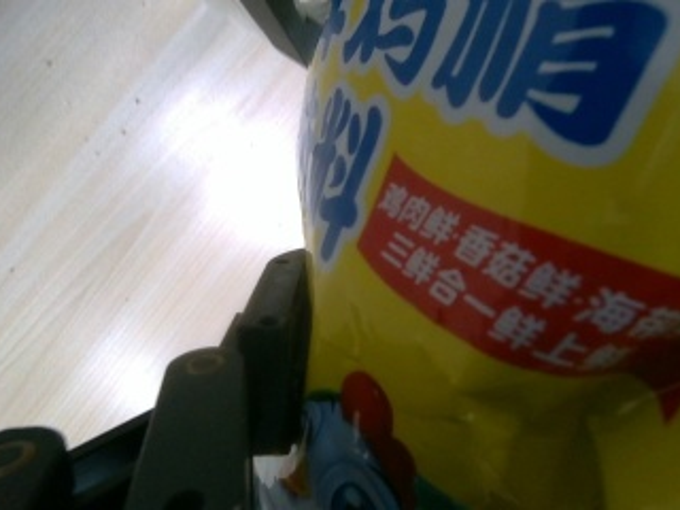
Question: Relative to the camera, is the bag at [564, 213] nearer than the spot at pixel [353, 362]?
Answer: Yes.

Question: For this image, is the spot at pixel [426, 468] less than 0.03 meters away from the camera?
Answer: No.

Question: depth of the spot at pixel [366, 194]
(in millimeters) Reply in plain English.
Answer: The z-distance from the camera to the spot at pixel [366, 194] is 66 millimeters.

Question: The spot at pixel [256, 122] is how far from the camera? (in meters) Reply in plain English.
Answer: Seen from the camera, the spot at pixel [256, 122] lies at a depth of 0.303 meters.

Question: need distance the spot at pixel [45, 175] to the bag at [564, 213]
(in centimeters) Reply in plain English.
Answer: The distance from the spot at pixel [45, 175] to the bag at [564, 213] is 20.6 centimeters.

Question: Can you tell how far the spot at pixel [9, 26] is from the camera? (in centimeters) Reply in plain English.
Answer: The spot at pixel [9, 26] has a depth from the camera of 14.7 centimeters.

